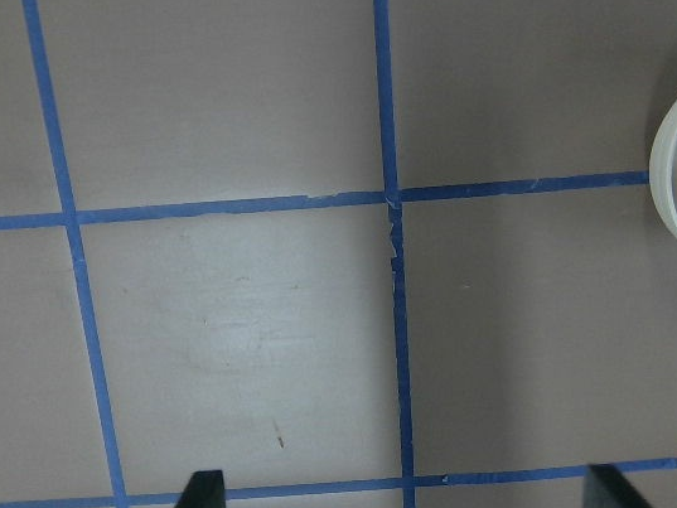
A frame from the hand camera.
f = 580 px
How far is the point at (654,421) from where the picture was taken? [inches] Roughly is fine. Somewhere near 18 in.
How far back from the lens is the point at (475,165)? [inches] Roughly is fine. Somewhere near 17 in.
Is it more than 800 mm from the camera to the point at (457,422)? no
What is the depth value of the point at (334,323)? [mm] 455 mm.
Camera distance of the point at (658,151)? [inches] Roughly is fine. I'd say 15 in.
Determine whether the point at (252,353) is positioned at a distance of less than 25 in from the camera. yes
